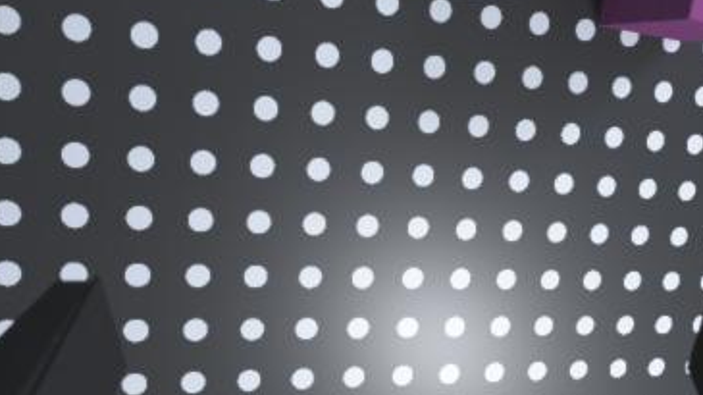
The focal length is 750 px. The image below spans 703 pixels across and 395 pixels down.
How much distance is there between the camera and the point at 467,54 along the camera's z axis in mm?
321

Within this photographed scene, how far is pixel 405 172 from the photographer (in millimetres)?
323

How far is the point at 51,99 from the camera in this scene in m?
0.286

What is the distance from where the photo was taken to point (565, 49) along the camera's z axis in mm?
331

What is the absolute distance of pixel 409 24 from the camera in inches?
12.30
